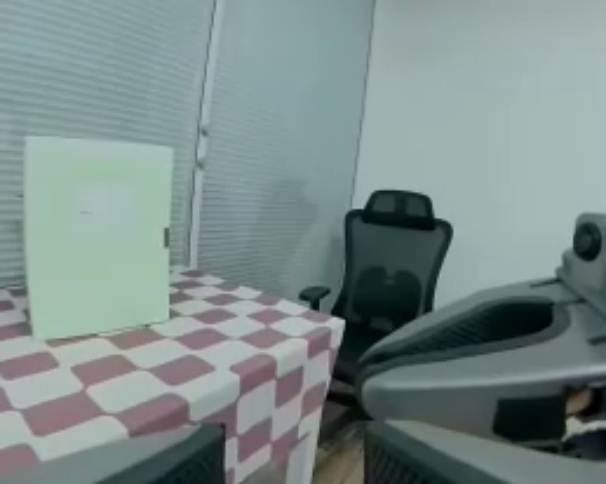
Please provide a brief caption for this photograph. Robot beside a table in an office
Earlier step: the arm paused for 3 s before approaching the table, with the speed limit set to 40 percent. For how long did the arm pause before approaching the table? 3 s
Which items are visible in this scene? A pale green box-like file, a table with a checked cloth, a black office chair, window blinds and grey robot parts are visible.
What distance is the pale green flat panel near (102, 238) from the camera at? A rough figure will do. 0.5 m
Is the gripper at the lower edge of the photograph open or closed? Open
